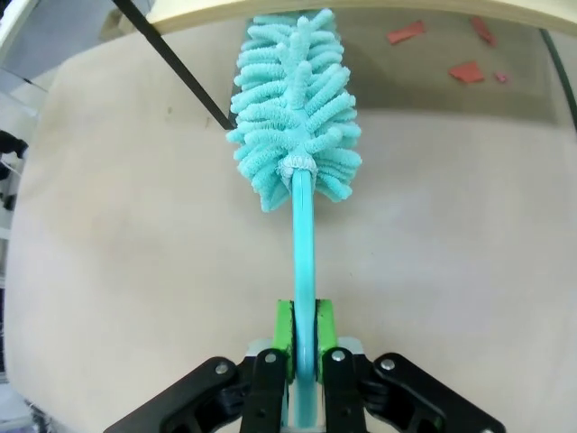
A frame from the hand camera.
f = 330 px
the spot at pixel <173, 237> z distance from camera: 33.6 centimeters
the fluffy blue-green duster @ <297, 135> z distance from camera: 15.2 centimeters
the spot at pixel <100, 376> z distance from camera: 33.7 centimeters
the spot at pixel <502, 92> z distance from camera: 24.4 centimeters
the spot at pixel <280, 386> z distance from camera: 8.8 centimeters
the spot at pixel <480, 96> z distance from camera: 25.2 centimeters
